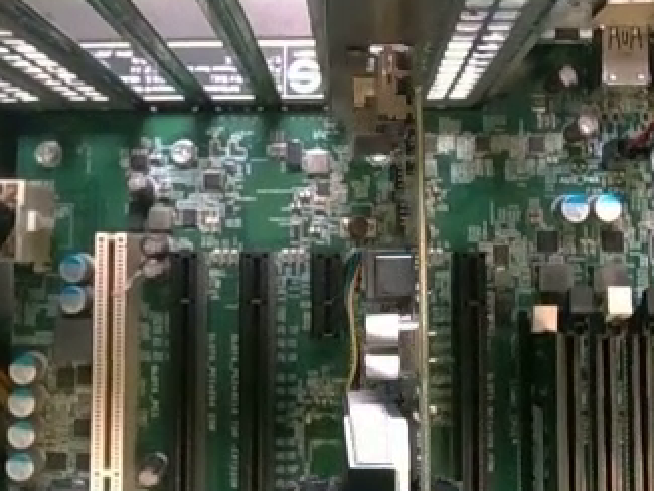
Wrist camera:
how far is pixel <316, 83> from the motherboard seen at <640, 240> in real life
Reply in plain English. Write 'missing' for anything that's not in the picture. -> Around 10.5 centimeters.
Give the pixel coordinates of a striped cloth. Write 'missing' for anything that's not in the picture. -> missing
